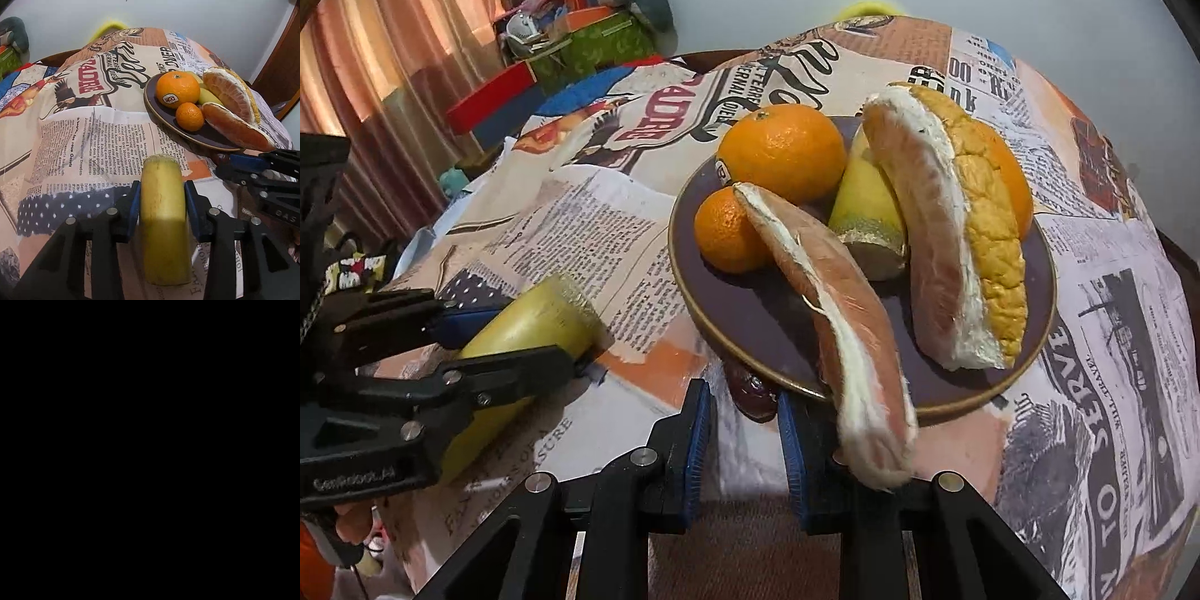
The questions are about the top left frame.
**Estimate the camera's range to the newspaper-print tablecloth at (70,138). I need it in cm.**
13.6 cm.

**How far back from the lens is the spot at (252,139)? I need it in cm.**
13.6 cm.

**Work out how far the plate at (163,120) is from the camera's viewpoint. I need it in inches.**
6.4 in.

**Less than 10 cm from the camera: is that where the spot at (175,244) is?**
Yep.

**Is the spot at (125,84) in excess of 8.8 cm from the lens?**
Yep.

